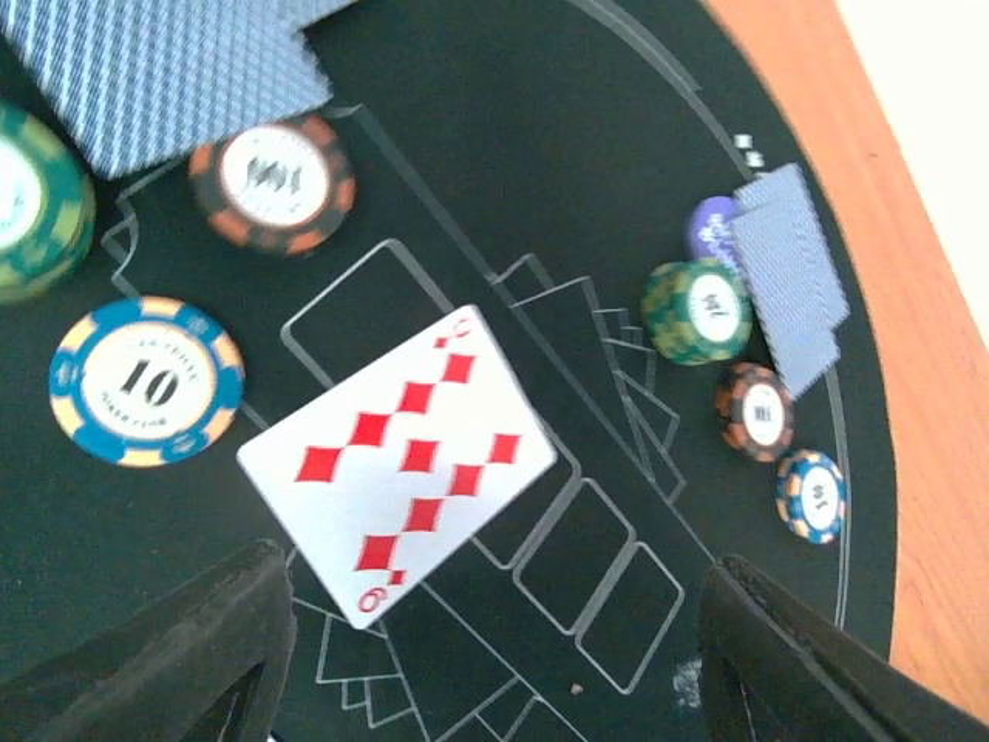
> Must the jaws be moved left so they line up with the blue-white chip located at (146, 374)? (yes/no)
Yes.
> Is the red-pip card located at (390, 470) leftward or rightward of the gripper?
Left.
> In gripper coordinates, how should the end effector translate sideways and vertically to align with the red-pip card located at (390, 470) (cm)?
Left 3.3 centimetres, down 3.3 centimetres.
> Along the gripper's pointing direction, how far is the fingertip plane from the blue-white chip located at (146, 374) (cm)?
5.6 centimetres.
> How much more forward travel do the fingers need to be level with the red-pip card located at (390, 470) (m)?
0.077 metres.
